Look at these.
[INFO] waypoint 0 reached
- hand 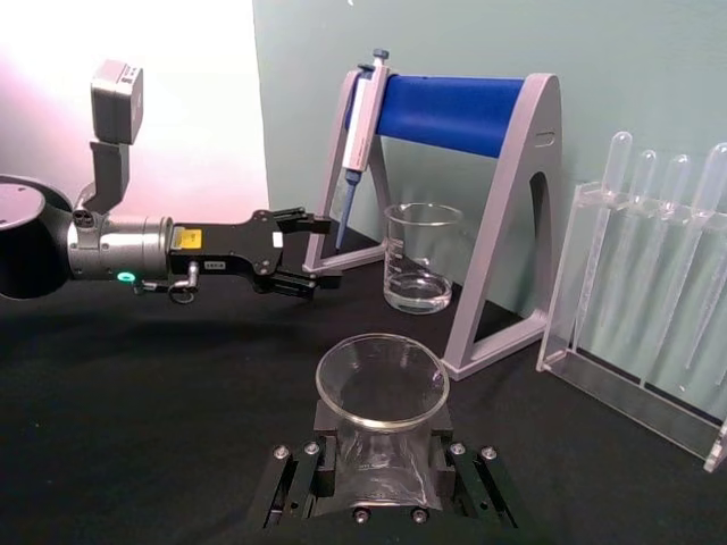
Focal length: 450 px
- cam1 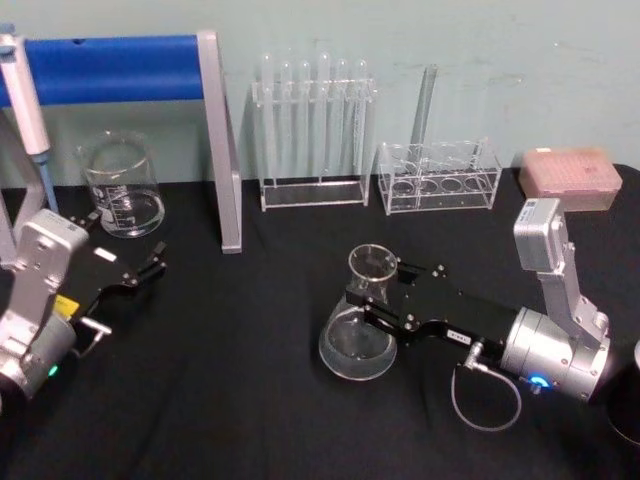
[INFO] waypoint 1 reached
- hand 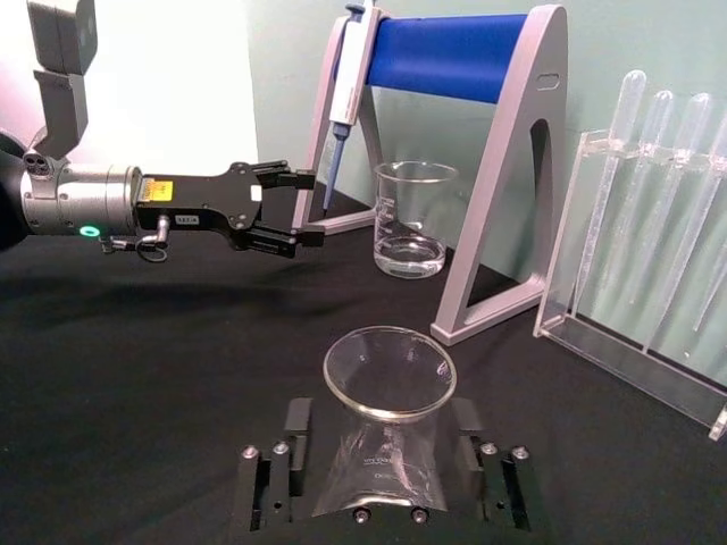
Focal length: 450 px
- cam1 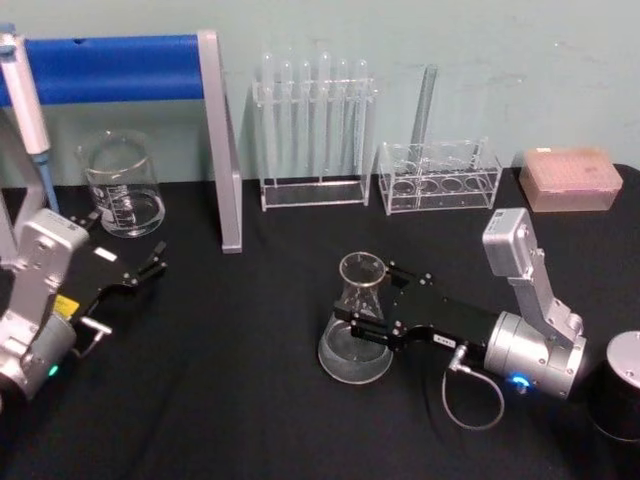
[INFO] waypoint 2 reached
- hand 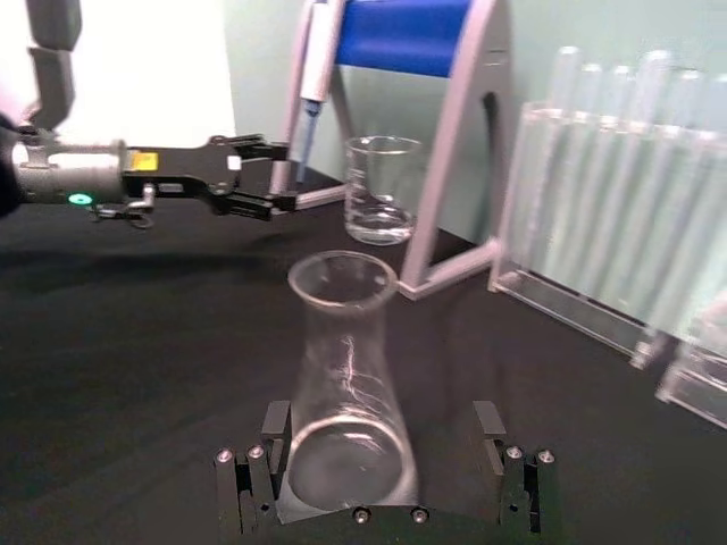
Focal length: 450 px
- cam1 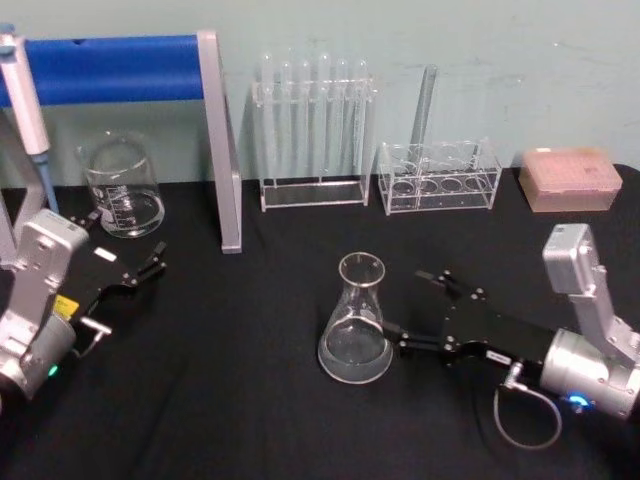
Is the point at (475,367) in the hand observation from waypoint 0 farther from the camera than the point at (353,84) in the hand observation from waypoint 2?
no
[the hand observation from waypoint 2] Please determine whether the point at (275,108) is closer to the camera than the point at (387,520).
no
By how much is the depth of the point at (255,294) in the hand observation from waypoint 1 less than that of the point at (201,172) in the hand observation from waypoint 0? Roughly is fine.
0.53m
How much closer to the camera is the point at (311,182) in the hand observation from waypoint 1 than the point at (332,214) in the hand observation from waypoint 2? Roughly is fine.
0.23m
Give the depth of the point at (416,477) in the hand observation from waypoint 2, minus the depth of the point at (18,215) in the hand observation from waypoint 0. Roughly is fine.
-0.06m
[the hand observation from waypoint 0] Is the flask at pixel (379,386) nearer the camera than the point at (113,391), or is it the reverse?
the flask at pixel (379,386)
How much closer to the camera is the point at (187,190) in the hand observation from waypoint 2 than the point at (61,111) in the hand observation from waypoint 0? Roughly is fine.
0.44m
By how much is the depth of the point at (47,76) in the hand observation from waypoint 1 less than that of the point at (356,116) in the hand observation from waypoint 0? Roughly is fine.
0.26m
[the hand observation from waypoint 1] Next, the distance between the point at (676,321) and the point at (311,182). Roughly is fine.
0.35m
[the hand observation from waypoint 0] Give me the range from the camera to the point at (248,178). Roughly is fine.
1.07m
